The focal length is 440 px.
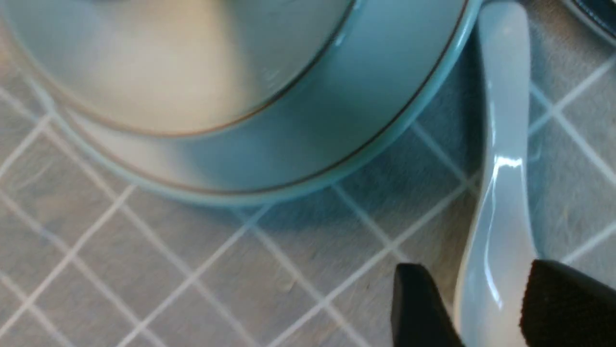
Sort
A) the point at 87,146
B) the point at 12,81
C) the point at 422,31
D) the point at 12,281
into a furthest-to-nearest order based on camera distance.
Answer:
the point at 12,281
the point at 12,81
the point at 87,146
the point at 422,31

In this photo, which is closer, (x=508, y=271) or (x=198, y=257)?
(x=508, y=271)

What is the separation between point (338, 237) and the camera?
0.189m

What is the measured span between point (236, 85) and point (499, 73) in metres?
0.094

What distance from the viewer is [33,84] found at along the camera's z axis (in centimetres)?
19.9

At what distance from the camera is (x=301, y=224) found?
0.190m

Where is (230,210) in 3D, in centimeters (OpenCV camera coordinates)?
(-3.8, 1.3, 19.4)

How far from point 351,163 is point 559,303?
87 mm

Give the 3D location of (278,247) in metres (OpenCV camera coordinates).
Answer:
(-0.017, 0.030, 0.194)

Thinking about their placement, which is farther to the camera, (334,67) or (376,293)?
(376,293)

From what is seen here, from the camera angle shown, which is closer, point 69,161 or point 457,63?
point 457,63

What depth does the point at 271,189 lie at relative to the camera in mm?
169

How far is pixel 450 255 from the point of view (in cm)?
18.2

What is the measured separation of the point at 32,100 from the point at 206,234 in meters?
0.101

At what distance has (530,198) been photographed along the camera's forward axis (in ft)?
0.563

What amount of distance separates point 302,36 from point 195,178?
0.070 m

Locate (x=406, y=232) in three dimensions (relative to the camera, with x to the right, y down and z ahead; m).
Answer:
(0.038, 0.021, 0.183)

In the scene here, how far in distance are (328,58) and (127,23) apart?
3.14 inches

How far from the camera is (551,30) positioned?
160 mm

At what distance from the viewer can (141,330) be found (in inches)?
8.47

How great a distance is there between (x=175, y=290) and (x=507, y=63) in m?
0.171

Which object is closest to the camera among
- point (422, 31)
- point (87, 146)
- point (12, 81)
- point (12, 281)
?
point (422, 31)

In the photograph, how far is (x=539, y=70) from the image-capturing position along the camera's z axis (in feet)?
0.535
